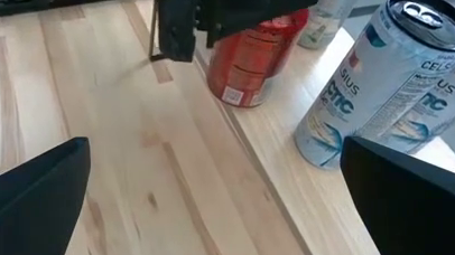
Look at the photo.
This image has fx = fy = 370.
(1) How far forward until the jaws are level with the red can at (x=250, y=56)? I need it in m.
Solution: 0.192 meters.
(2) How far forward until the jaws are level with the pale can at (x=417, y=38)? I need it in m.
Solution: 0.110 meters.
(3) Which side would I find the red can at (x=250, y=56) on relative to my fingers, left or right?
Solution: Right.
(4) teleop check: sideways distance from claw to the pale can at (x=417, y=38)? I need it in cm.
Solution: Right: 12.0 centimeters.
